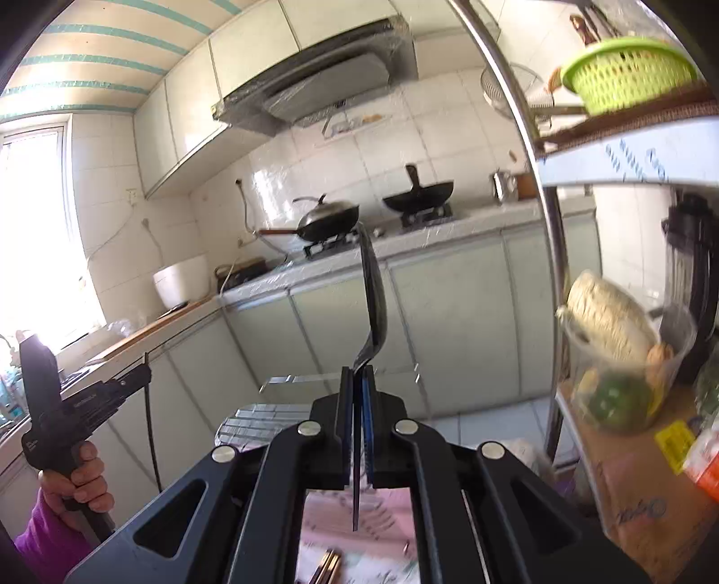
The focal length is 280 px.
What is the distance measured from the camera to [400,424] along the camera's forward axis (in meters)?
0.079

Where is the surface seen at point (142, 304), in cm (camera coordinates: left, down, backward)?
(118.0, -0.9, -118.9)

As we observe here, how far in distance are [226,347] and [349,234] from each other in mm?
758

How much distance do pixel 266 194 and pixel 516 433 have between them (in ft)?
5.649

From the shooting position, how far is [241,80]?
88.7 centimetres

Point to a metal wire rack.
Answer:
[252,416]

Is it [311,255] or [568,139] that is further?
[311,255]

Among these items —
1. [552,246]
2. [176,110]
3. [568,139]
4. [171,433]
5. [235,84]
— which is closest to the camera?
[568,139]

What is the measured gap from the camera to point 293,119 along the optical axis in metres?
1.205

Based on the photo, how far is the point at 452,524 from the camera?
4.2cm

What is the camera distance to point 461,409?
1.014m

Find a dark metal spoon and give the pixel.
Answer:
(374,292)

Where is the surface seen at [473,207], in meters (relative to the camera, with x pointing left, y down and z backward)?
(-0.570, -0.483, -1.224)

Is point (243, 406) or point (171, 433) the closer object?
point (171, 433)

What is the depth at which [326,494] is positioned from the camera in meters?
0.337

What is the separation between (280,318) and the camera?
1069mm

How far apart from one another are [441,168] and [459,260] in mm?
662

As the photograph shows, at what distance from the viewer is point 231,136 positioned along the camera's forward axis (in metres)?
1.111

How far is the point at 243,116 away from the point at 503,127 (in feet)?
4.150
